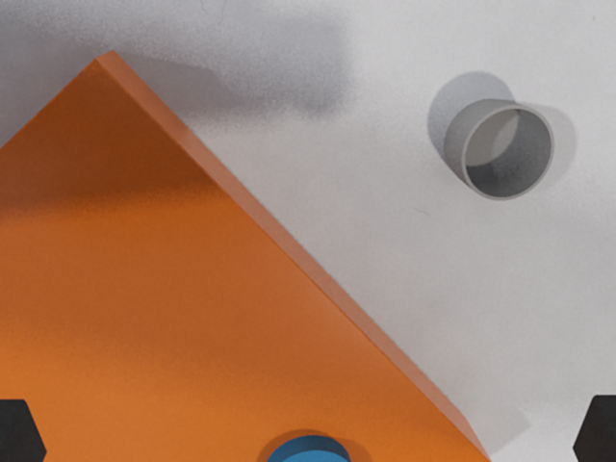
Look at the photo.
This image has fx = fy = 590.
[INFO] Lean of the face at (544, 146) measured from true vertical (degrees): 1°
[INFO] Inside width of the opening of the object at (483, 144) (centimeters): 3 centimetres
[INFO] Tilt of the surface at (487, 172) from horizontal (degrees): 0°
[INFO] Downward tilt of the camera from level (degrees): 67°
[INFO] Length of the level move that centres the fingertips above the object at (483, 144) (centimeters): 9 centimetres
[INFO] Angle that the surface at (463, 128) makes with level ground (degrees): 89°
